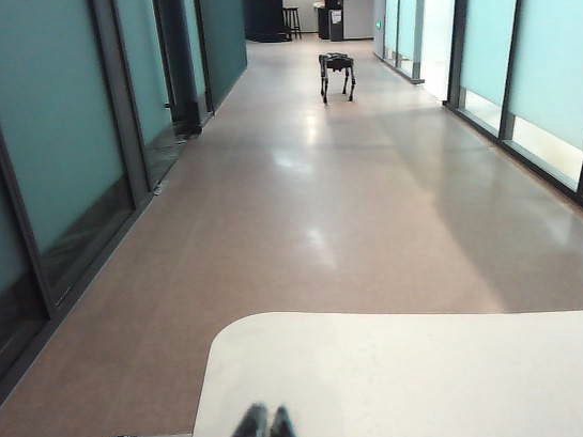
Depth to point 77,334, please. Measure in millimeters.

Looks like 1595 millimeters.

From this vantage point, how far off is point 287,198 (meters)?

About 2.544 meters.

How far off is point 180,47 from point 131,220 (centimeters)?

Estimated: 150.3 centimeters.

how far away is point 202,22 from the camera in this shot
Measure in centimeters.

379.5 centimeters or so.

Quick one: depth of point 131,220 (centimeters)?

About 229.9 centimeters from the camera.

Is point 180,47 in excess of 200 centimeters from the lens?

yes

